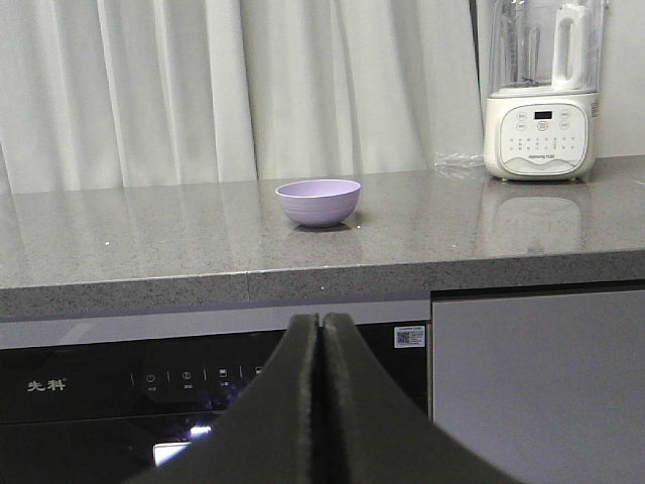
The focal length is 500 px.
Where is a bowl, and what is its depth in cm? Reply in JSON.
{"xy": [312, 202], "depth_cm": 72.2}
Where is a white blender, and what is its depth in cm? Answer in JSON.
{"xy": [545, 42], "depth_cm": 98.2}
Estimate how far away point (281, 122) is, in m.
1.21
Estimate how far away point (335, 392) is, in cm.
9.2
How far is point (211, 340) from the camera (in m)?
0.65
